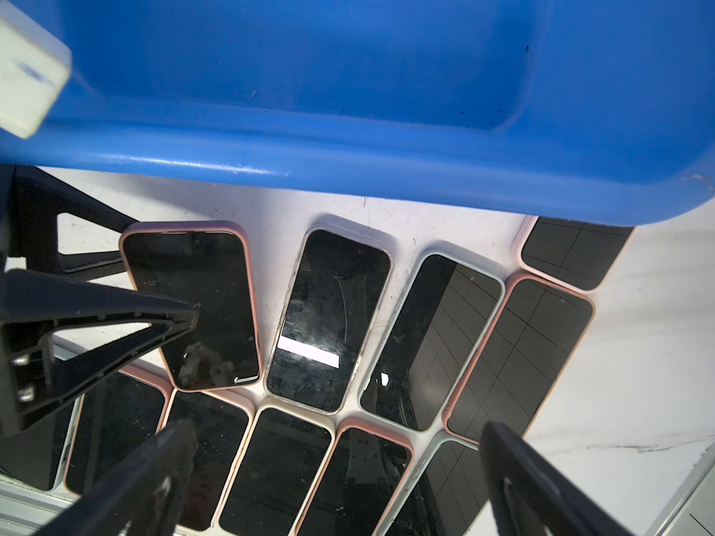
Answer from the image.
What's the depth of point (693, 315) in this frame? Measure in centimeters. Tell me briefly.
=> The depth is 27.4 cm.
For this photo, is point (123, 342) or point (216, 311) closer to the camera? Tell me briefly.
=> Looks like point (123, 342).
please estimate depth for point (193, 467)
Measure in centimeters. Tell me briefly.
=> It's 27.2 cm away.
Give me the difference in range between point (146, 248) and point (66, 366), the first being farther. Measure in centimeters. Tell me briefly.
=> I'd say 4.7 cm.
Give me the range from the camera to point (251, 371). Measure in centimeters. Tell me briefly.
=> It's roughly 23.3 cm from the lens.
